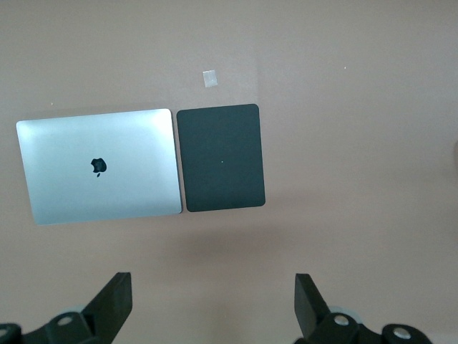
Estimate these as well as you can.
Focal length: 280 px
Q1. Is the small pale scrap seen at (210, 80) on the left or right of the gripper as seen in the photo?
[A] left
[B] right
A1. [A]

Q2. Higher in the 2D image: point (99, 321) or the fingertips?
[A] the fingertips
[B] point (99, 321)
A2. [A]

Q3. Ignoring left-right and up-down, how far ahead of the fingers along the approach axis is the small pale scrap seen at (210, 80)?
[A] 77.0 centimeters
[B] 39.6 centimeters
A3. [B]

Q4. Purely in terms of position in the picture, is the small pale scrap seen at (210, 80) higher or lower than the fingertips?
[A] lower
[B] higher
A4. [B]

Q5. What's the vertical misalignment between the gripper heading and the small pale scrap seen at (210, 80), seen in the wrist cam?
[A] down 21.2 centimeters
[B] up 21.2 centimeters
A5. [B]

